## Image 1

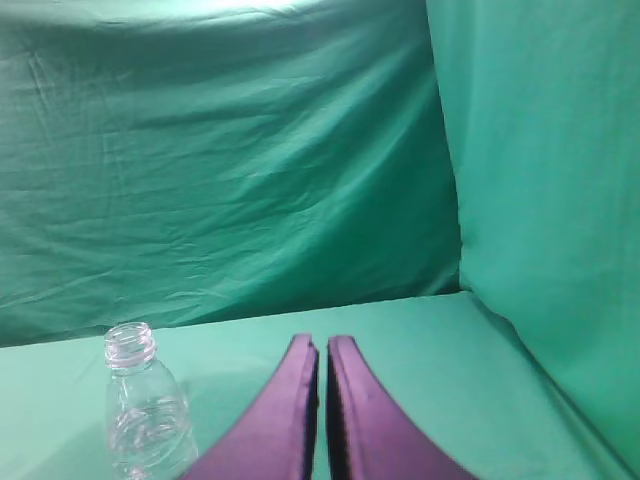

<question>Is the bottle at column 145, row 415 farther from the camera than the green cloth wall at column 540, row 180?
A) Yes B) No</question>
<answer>B</answer>
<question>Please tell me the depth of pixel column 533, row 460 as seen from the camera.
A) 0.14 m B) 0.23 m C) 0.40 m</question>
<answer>C</answer>
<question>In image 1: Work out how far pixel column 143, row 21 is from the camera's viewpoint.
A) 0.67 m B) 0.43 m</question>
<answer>A</answer>
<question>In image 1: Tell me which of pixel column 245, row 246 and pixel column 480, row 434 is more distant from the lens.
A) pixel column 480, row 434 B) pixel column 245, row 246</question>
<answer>B</answer>
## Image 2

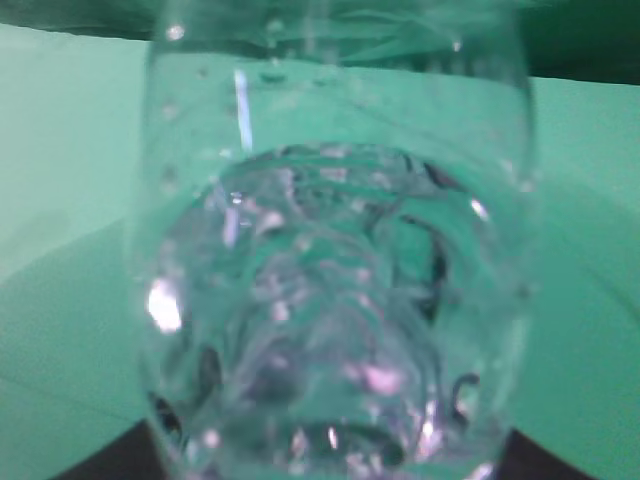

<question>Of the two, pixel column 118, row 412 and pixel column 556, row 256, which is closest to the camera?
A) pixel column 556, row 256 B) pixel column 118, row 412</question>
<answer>B</answer>
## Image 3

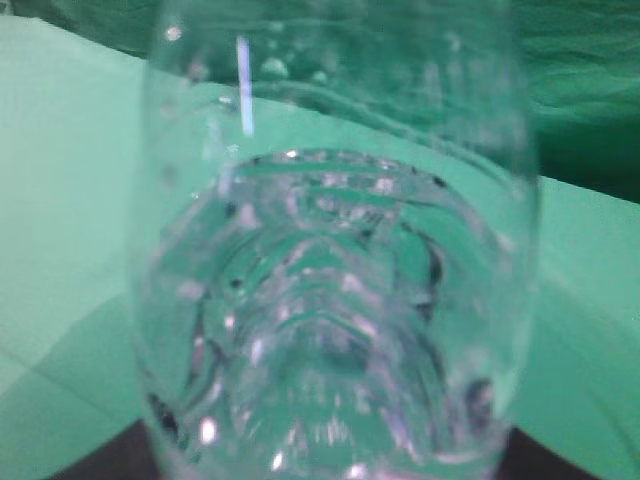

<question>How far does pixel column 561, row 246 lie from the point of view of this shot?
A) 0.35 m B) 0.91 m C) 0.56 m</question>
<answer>A</answer>
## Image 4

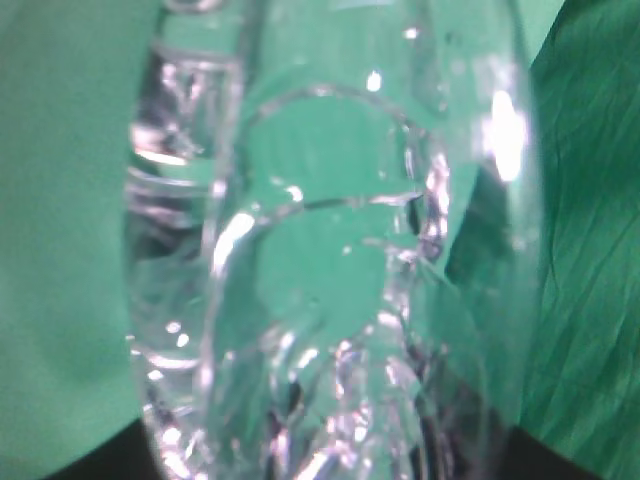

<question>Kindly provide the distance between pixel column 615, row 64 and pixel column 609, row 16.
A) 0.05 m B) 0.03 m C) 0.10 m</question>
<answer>A</answer>
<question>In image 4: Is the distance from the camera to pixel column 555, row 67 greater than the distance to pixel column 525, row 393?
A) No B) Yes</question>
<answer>B</answer>
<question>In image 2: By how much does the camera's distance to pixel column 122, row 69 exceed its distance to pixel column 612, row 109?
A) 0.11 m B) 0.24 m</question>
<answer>A</answer>
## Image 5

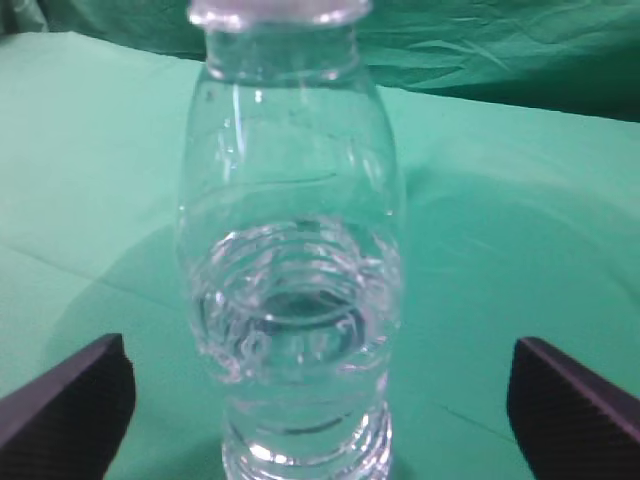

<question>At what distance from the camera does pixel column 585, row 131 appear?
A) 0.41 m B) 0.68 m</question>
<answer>A</answer>
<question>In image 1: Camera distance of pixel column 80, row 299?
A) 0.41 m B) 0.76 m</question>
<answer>B</answer>
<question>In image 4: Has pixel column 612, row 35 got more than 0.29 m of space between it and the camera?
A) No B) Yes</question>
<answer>B</answer>
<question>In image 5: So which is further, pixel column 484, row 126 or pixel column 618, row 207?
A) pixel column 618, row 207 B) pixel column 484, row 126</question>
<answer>B</answer>
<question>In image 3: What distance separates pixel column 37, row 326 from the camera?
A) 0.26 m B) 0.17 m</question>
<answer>A</answer>
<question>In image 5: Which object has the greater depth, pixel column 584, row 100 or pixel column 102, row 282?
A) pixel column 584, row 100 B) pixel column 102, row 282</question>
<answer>A</answer>
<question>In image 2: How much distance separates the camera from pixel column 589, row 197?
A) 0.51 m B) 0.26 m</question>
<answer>B</answer>
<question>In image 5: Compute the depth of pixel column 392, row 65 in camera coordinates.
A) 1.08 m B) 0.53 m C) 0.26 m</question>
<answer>B</answer>
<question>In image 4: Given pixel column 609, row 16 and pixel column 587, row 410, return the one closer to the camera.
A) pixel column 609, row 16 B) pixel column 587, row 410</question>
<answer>B</answer>
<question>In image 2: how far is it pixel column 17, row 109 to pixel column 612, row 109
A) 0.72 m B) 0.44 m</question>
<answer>B</answer>
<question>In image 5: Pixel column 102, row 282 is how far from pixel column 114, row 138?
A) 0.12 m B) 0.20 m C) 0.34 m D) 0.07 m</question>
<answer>B</answer>
